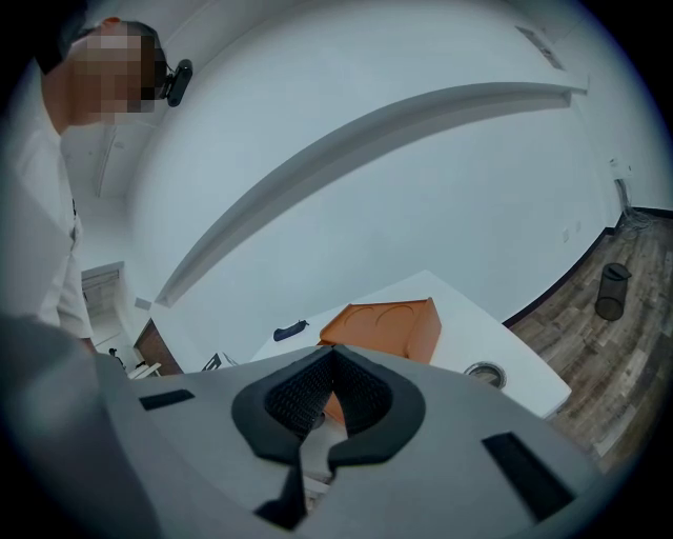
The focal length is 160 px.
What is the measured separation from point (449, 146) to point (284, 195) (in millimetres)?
950

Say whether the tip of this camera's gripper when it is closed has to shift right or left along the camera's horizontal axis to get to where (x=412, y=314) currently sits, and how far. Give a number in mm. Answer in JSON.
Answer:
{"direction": "right", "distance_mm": 160}

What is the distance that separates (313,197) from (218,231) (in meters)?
0.690

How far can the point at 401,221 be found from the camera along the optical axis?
29.74 inches

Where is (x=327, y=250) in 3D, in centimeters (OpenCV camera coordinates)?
(-4.7, -9.3, 85.9)

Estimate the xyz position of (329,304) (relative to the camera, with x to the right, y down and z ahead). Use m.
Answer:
(-0.039, 0.225, 0.930)

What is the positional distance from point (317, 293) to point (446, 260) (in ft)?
2.456

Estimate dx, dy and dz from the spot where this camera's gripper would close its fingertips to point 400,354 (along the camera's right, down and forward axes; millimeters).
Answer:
(105, 81, 111)

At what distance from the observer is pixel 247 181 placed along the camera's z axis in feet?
2.312

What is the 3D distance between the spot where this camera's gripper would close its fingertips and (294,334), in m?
0.624

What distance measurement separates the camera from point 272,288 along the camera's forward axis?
98.3cm

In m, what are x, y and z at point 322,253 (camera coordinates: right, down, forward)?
(-0.077, -0.076, 0.869)

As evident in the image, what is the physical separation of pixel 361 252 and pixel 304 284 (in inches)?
15.15

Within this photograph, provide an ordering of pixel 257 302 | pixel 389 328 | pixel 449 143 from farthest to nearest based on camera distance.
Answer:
pixel 257 302, pixel 449 143, pixel 389 328

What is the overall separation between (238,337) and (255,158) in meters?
1.329

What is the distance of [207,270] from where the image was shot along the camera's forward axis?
1.078 m

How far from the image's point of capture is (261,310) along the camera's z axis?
104.4cm

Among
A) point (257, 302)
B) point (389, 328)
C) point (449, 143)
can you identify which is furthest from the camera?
point (257, 302)

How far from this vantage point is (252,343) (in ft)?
3.763

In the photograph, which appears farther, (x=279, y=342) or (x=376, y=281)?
(x=376, y=281)

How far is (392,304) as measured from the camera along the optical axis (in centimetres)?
36.0

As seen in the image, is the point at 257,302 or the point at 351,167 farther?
the point at 257,302

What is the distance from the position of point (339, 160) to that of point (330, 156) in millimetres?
51

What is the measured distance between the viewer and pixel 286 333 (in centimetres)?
66.0

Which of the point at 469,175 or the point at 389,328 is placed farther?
the point at 469,175

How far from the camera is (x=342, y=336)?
1.136 feet

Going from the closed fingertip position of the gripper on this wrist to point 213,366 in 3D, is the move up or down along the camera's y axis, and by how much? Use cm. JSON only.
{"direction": "down", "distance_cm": 7.3}
